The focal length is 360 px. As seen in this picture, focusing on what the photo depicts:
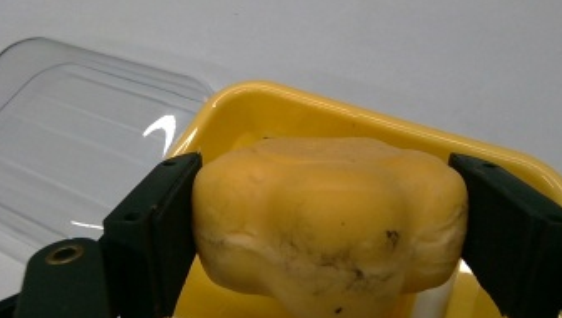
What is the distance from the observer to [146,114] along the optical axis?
188mm

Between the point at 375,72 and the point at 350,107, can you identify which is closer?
the point at 350,107

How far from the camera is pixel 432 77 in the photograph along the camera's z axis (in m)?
0.18

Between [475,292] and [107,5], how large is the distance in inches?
10.30

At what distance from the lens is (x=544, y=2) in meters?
0.19

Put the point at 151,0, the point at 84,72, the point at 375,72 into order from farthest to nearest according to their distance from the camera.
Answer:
1. the point at 151,0
2. the point at 84,72
3. the point at 375,72

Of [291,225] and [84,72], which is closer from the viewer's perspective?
[291,225]

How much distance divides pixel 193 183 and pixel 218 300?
2.28 inches

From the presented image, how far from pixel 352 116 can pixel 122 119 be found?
123 mm

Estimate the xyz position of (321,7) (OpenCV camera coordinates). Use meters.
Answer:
(0.024, -0.089, 0.214)

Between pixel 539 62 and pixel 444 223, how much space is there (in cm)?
14.8

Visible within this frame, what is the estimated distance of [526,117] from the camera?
0.520ft

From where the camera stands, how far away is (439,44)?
18.8 centimetres

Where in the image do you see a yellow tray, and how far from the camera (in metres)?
[290,106], 0.137 metres

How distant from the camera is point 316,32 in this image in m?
0.20

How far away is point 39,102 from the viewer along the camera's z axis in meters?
0.20

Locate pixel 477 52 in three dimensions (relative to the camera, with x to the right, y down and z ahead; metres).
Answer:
(0.100, -0.054, 0.181)

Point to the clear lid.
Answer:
[64,139]

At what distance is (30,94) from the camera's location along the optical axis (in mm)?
208
